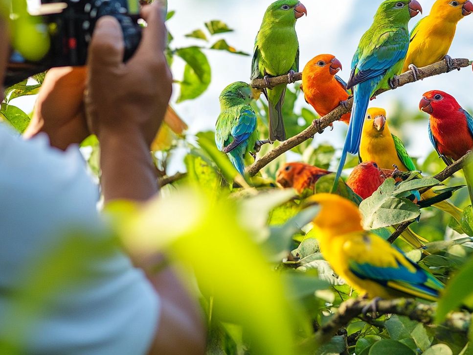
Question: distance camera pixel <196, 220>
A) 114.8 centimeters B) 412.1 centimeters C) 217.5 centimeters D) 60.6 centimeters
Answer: D)

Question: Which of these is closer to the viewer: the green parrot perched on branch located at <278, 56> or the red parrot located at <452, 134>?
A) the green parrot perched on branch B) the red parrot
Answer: B)

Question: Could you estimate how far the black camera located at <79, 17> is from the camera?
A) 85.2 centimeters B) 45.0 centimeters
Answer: A)

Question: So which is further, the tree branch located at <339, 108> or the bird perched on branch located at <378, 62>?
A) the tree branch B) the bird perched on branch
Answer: B)

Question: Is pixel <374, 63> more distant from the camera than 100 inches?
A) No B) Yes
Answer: A)

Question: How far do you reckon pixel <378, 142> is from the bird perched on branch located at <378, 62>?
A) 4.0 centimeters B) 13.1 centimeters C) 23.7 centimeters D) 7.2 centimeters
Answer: B)

